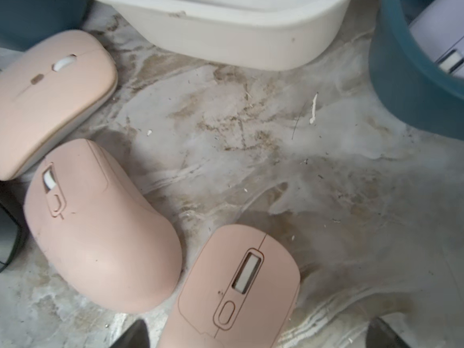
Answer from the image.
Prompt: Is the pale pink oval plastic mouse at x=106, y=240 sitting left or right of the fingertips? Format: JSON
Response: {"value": "left"}

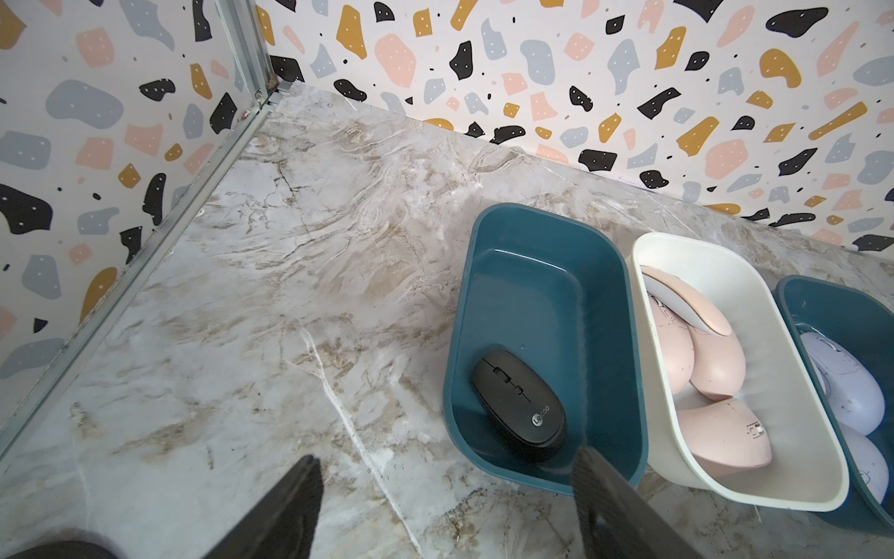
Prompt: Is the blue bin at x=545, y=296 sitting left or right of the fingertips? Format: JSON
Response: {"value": "right"}

